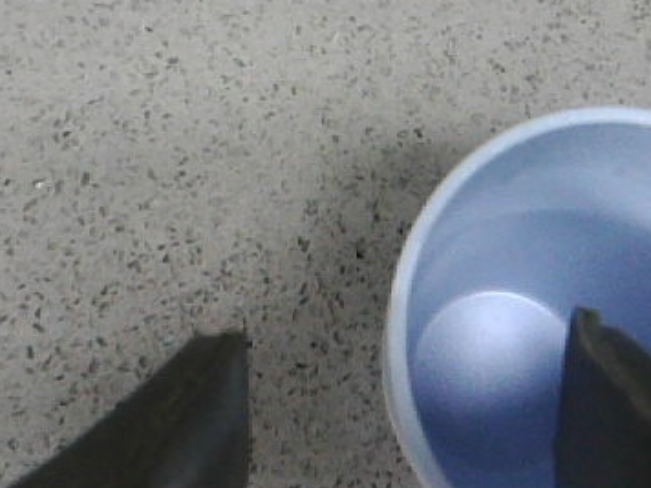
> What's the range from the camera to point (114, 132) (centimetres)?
The depth is 25.5cm.
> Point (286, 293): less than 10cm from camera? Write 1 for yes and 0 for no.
0
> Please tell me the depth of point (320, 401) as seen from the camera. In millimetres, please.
Its depth is about 241mm.
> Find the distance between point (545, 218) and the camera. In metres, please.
0.197m, roughly.
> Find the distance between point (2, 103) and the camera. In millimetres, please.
Looks like 257mm.
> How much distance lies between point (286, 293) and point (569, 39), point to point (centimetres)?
Estimated: 11.5cm.
